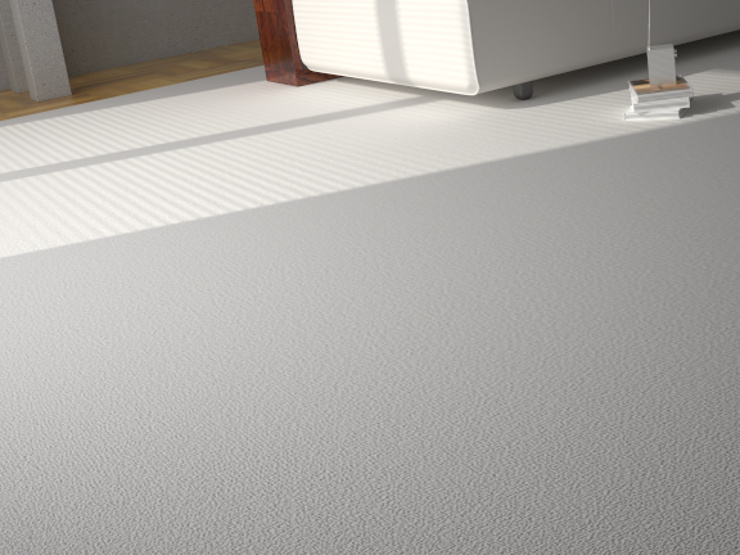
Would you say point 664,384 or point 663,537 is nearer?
point 663,537

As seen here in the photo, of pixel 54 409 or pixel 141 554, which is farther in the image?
pixel 54 409

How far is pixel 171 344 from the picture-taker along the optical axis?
98.3 inches

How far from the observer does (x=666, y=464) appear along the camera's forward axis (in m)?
1.73

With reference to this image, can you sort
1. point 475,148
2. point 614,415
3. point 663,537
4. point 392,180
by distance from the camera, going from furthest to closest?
point 475,148 > point 392,180 > point 614,415 > point 663,537

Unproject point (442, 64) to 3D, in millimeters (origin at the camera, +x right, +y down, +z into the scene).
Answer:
(286, -838, 4424)

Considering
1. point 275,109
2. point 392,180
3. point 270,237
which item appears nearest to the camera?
point 270,237

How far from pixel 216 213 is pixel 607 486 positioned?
205cm

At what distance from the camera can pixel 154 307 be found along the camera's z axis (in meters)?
2.75

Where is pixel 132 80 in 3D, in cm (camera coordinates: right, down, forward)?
(-144, -120, 684)

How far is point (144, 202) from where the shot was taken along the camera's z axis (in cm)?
379

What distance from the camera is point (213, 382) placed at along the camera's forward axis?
2.27 meters

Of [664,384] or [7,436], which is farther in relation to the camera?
[7,436]

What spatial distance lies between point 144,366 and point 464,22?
2306 millimetres

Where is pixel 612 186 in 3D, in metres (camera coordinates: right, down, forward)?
(0.68, -0.25, 3.16)

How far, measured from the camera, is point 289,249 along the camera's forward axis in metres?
3.04

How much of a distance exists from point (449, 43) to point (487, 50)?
16 centimetres

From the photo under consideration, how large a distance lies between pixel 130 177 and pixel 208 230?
97 cm

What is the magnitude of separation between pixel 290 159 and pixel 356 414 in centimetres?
217

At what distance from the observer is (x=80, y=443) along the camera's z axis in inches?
82.4

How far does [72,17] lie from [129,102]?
174cm

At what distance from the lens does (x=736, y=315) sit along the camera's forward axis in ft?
7.24

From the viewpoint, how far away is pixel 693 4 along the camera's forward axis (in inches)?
185
